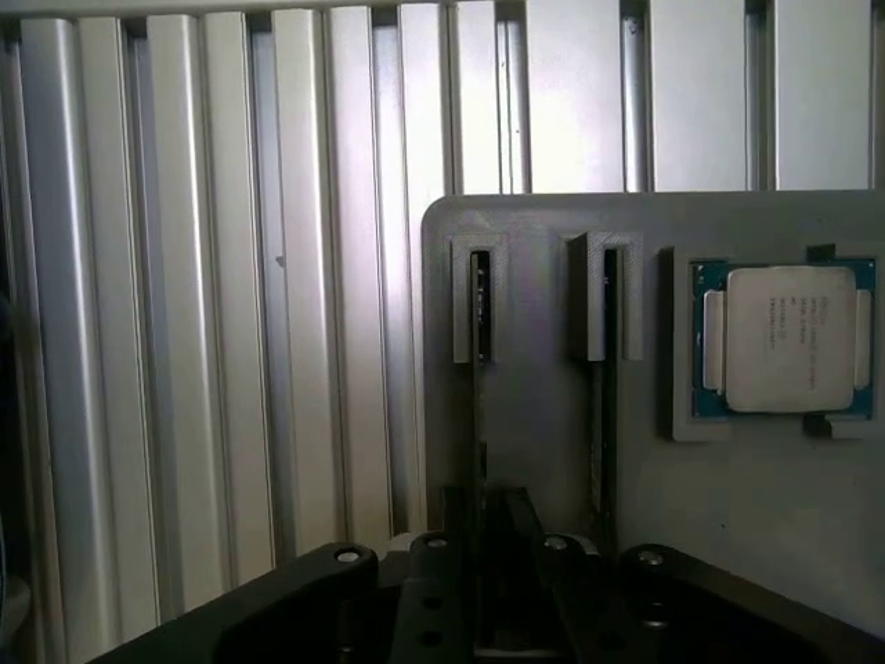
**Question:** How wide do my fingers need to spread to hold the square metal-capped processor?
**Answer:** Roughly 3.7 centimetres

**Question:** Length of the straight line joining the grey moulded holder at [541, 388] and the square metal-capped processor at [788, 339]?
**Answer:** Roughly 7.1 centimetres

